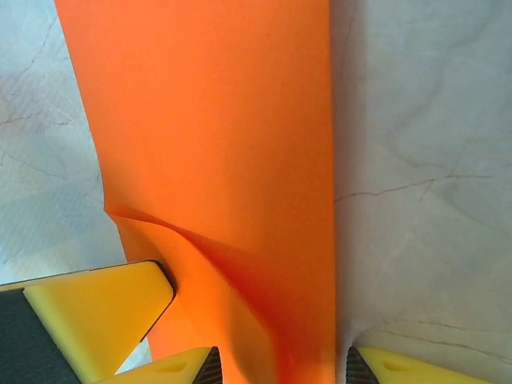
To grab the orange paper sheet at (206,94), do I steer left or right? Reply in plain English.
With the gripper as reference, the orange paper sheet at (206,94) sits to the left.
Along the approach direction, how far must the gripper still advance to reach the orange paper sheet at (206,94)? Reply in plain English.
For the fingertips to be even with the orange paper sheet at (206,94), the arm must advance 2 cm.
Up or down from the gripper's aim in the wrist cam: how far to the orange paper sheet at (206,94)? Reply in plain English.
In end-effector coordinates, the vertical delta from the gripper's pointing axis to the orange paper sheet at (206,94) is 6 cm up.
